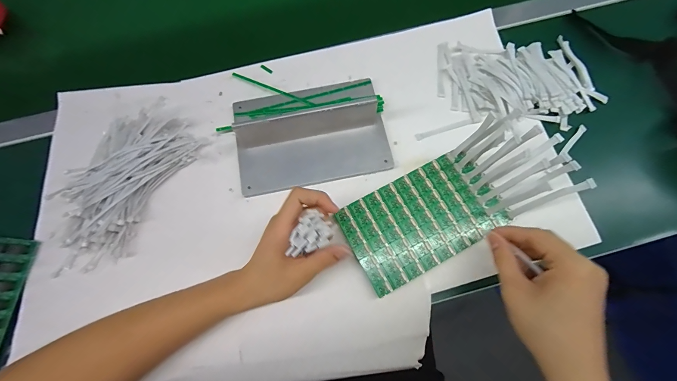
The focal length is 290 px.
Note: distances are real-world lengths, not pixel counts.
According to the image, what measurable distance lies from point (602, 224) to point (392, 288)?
0.383 metres

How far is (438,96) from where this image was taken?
0.427 metres

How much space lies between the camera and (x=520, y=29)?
1.487ft

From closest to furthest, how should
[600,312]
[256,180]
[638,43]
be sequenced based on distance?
[600,312], [256,180], [638,43]

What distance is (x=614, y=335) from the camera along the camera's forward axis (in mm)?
947

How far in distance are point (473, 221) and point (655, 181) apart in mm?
308

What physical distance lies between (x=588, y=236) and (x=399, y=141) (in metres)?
0.265

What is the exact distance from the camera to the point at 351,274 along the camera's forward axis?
0.347m

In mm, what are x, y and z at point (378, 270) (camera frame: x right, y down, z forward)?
(47, 93, 340)

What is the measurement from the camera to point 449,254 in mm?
345

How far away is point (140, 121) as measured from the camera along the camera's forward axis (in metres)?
0.391

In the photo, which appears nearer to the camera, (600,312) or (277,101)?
(600,312)

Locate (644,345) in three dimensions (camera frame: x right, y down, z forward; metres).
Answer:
(0.923, 0.468, 0.887)

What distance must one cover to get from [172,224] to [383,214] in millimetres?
262

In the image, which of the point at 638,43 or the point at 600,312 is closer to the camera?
the point at 600,312

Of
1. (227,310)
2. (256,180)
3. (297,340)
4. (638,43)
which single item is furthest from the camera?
(638,43)

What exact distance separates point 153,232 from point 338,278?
23.6 cm

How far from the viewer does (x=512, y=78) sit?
418 mm

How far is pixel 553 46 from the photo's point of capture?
44.8 cm

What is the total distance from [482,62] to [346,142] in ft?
0.787

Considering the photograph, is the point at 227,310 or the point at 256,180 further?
the point at 256,180

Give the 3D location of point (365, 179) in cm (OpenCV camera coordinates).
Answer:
(3.6, -1.4, 38.9)

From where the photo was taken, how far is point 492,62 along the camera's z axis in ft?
1.419
